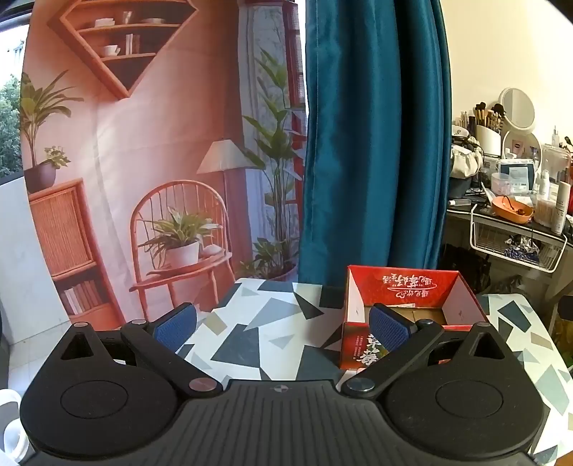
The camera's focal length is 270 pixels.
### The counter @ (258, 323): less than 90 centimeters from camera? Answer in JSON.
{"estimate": true}

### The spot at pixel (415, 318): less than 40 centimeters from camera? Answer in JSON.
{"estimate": false}

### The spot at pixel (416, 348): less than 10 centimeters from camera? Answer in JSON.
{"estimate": true}

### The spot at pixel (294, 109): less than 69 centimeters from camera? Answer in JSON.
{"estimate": false}

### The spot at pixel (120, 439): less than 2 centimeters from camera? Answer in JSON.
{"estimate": false}

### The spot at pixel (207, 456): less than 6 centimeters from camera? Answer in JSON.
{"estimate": true}

